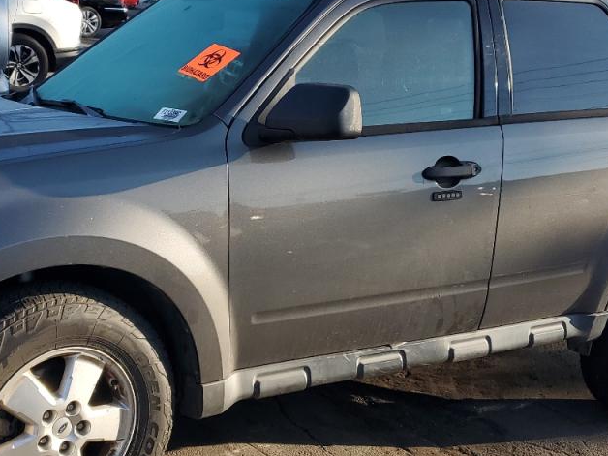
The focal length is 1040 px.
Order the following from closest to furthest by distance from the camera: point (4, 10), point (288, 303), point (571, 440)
point (288, 303) < point (571, 440) < point (4, 10)

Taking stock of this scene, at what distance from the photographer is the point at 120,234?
311 cm

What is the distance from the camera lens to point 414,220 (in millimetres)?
3780

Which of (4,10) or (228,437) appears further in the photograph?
(4,10)

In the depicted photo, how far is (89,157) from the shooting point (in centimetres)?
319

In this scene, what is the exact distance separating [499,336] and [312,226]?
107 centimetres

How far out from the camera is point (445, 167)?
3847 millimetres

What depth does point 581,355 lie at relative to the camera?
4.69 metres

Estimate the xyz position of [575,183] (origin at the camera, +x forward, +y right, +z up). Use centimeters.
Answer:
(423, 107, 17)

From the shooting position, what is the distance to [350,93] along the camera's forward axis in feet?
11.2

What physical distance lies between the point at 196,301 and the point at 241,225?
291mm

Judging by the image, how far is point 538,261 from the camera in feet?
13.7

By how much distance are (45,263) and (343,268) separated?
1083 millimetres

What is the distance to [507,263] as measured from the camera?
409 cm

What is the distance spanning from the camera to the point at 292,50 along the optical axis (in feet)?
11.9

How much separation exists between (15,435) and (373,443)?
1.64 meters

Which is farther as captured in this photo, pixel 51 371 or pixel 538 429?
pixel 538 429

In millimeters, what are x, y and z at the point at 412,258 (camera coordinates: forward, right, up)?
(3795, 388, -108)

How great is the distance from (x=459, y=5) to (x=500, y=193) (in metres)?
0.74

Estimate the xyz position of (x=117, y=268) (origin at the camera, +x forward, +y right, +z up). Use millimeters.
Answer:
(3146, -567, -124)

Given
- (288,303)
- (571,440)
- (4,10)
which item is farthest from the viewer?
(4,10)

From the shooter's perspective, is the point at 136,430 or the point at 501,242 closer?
the point at 136,430

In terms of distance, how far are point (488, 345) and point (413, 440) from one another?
0.53 m
